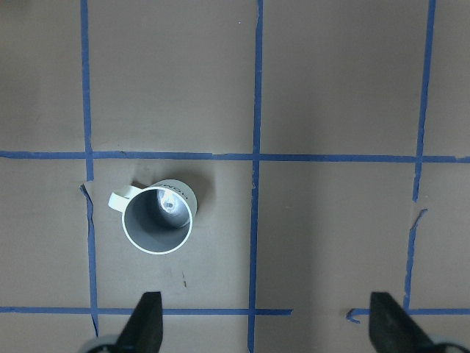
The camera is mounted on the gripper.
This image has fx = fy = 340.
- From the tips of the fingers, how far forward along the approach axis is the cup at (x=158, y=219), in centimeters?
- Roughly 34.1 centimeters ahead of the tips.
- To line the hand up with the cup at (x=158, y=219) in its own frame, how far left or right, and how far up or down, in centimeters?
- You'd move 12.9 centimeters left and 4.1 centimeters down.
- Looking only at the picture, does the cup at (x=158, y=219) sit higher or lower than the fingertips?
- The cup at (x=158, y=219) is higher in the picture.
